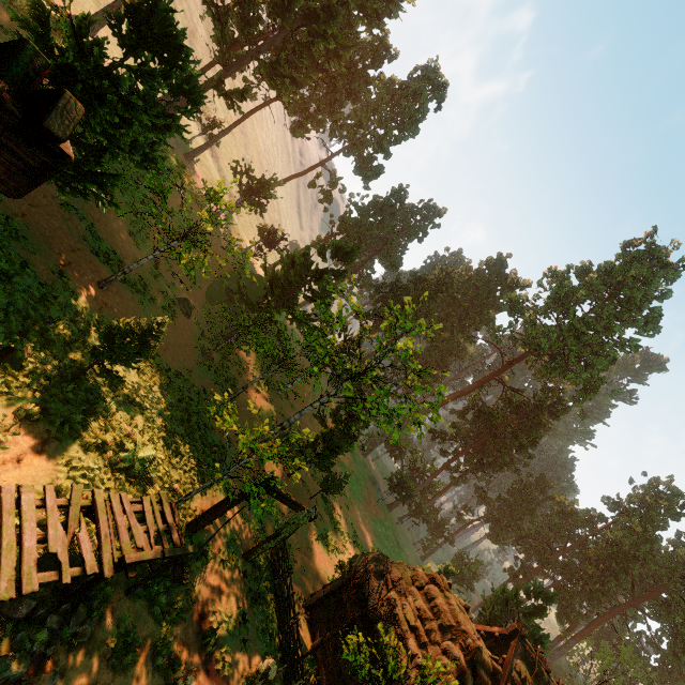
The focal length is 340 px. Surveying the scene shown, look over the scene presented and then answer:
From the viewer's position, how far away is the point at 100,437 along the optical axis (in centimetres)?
1080

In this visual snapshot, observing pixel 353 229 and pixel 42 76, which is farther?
pixel 353 229

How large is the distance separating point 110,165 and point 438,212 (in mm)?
46173

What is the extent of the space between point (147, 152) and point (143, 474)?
17.4 meters

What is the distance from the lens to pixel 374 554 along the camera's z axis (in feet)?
56.1

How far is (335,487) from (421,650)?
1309 cm

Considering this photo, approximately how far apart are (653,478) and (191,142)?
7700 centimetres

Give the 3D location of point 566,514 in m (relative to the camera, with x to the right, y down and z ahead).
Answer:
(33.96, 26.02, 51.88)

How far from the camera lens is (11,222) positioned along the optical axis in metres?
12.2

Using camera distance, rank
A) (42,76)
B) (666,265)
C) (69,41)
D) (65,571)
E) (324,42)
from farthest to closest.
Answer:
(666,265) > (324,42) > (69,41) > (65,571) > (42,76)

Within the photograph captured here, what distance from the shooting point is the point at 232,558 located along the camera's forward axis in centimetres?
1408

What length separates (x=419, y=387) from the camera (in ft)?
75.1

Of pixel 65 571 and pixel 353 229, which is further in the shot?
pixel 353 229

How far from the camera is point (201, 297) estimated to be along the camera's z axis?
3020cm

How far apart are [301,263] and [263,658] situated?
82.1ft

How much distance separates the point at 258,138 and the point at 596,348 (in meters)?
66.9

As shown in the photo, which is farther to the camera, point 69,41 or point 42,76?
point 69,41

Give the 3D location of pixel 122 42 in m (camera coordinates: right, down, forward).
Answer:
(-5.88, -8.03, 9.16)

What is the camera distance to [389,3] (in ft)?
97.5

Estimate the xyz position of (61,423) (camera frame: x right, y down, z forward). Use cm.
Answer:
(-808, 232, 985)

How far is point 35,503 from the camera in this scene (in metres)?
6.61

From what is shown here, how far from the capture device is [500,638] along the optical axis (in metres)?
19.6

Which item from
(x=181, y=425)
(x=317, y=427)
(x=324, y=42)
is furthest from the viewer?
(x=317, y=427)
